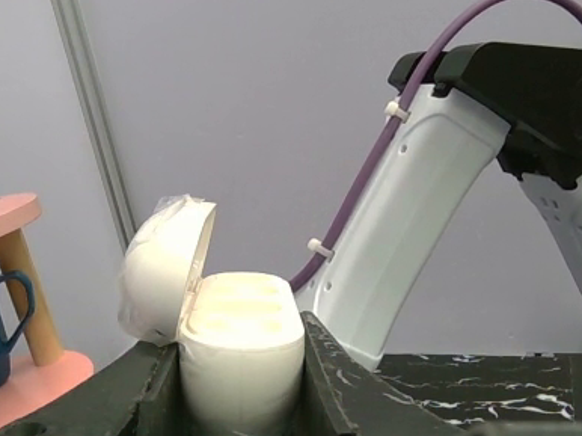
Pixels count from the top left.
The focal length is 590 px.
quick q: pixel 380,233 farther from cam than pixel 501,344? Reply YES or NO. NO.
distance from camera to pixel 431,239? 360 millimeters.
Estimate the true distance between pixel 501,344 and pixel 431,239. 570 millimeters.
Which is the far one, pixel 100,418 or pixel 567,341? Pixel 567,341.
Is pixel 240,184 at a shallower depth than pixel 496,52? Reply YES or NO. NO.
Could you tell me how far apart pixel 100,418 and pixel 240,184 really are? 868 millimeters.
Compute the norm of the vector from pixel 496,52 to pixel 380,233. 116 millimeters.
